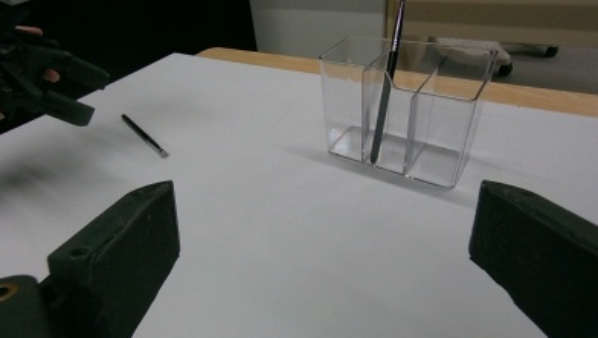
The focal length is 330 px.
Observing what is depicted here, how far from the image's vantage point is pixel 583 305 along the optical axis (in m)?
0.07

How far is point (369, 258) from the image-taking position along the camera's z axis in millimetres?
242

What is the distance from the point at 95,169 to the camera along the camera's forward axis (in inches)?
14.76

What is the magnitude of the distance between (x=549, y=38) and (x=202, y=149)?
1.35m

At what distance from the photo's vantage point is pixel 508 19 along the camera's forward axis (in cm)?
120.7

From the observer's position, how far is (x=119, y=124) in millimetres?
458

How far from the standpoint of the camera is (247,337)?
0.678 feet

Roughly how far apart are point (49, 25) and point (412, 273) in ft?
4.70

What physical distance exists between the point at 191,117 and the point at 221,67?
171 millimetres

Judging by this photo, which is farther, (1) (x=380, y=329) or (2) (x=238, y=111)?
(2) (x=238, y=111)

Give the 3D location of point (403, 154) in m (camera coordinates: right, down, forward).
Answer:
(0.091, -0.013, 0.291)

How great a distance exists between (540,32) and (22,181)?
150.8 centimetres

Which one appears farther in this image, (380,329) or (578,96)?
(578,96)

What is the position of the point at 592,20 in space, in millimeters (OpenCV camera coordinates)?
(947, -480, 1089)

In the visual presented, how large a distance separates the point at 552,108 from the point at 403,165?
0.23 meters

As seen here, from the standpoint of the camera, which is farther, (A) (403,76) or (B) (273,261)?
(A) (403,76)

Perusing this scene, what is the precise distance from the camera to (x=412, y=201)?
0.28 metres

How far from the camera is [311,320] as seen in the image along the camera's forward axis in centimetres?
21.1

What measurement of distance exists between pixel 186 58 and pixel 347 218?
20.21 inches

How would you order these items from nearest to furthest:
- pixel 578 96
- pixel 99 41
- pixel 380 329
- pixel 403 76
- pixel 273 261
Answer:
pixel 380 329 → pixel 273 261 → pixel 403 76 → pixel 578 96 → pixel 99 41

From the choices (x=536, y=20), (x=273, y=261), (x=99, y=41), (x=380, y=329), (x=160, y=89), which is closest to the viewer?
(x=380, y=329)

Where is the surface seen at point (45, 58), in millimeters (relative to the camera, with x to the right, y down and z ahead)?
(-275, -120, 353)

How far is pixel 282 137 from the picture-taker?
38.1 cm
